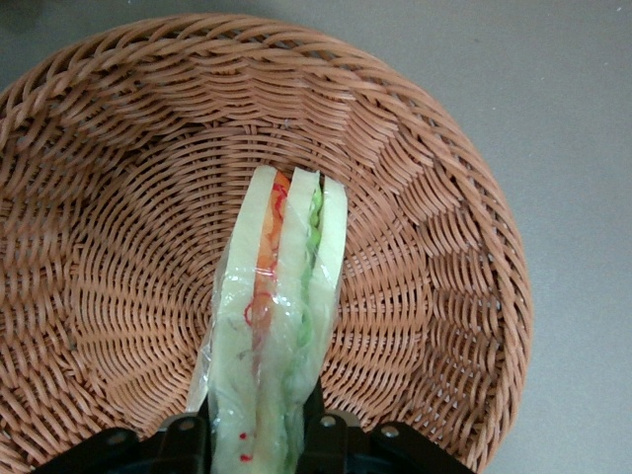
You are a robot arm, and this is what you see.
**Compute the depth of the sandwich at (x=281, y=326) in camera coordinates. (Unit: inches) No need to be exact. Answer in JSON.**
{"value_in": 5}

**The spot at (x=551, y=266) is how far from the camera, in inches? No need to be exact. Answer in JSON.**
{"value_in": 9}

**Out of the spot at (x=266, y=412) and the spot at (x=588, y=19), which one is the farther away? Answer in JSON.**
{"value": "spot at (x=588, y=19)"}

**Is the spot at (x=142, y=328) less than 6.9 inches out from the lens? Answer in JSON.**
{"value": false}

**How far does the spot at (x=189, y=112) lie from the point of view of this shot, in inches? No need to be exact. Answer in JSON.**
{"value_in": 8}

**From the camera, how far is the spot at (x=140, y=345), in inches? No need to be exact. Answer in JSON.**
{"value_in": 9}

